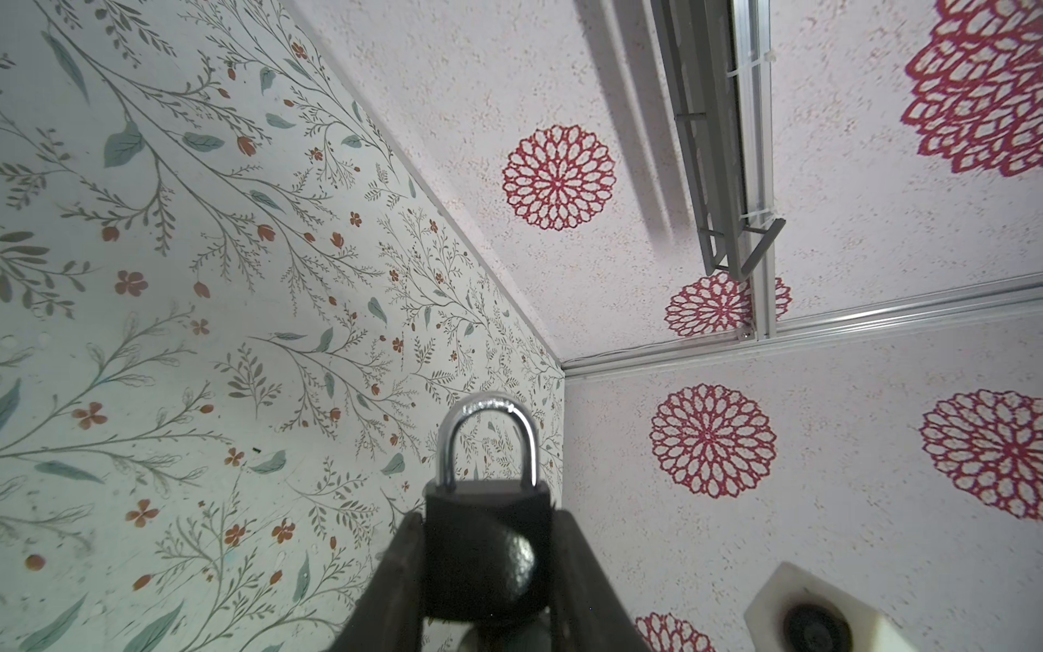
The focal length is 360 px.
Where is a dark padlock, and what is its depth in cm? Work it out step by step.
Pixel: (487, 521)
Endpoints: (426, 507), (551, 508)
Span in the image = sqrt((551 - 426)^2 + (508 - 507)^2) = 125 px
True span: about 3.1 cm
Distance from the camera = focal length * true span / span in the image = 360 * 3.1 / 125 = 8.9 cm
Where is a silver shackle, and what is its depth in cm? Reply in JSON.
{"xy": [451, 426], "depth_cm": 9.4}
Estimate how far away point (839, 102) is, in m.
0.423
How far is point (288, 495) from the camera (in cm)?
29.7
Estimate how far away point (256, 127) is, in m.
0.338
